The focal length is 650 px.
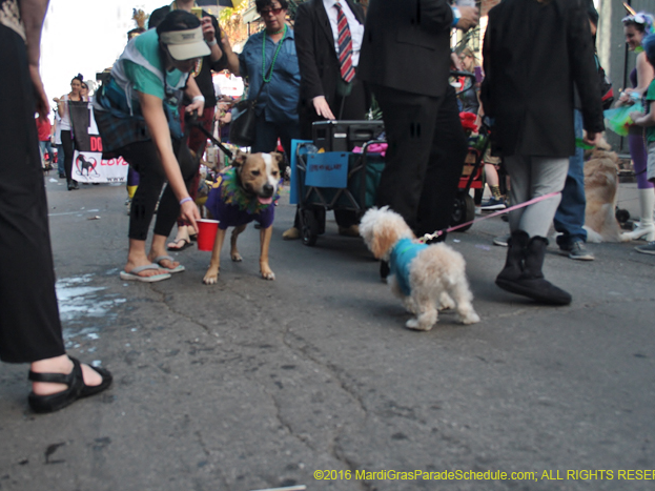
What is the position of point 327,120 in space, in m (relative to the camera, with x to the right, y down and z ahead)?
(0.00, -1.09, 5.70)

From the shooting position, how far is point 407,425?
211 cm

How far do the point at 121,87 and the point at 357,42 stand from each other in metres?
2.15

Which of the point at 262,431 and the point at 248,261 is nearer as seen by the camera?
the point at 262,431

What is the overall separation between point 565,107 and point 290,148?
3.10 meters

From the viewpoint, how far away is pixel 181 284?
4.26 m

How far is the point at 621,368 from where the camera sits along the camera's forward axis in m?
2.66

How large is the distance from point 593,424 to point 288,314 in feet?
5.66

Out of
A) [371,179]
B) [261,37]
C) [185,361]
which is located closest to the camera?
[185,361]

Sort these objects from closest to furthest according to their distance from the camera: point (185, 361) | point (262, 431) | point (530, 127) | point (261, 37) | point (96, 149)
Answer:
point (262, 431) → point (185, 361) → point (530, 127) → point (261, 37) → point (96, 149)

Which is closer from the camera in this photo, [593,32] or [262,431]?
[262,431]

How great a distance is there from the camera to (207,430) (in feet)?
6.86

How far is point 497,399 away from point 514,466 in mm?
480

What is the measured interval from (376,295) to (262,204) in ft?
3.19

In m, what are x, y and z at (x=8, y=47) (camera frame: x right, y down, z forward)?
(-1.01, -0.63, 2.07)

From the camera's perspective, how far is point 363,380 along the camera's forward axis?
8.21 feet

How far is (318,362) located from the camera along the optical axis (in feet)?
8.87

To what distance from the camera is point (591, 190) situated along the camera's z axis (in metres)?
6.22

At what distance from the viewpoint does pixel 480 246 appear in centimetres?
579

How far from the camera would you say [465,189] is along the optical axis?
6.14m

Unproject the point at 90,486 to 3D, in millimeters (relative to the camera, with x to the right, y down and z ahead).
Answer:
(-643, 655, 1777)

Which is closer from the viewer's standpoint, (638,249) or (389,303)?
(389,303)

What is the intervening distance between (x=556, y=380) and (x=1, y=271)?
2024 mm
